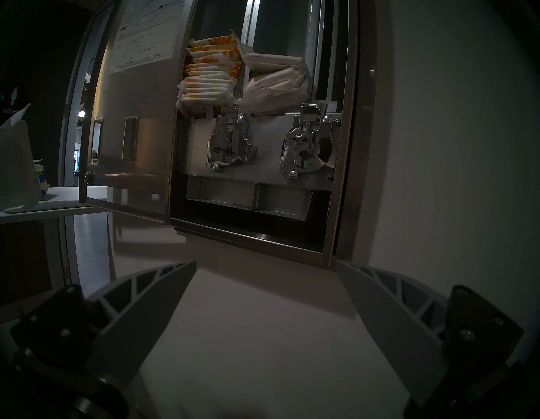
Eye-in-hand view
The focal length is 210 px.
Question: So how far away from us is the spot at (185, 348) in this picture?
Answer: Roughly 0.451 metres.

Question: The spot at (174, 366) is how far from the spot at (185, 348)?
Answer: Roughly 0.101 metres.

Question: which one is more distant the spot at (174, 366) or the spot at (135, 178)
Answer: The spot at (174, 366).

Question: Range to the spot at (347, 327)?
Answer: Roughly 0.304 metres.

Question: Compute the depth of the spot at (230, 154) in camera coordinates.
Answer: Roughly 0.303 metres.

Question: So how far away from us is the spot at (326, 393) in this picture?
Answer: Roughly 0.322 metres.

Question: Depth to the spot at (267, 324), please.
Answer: Roughly 0.358 metres.

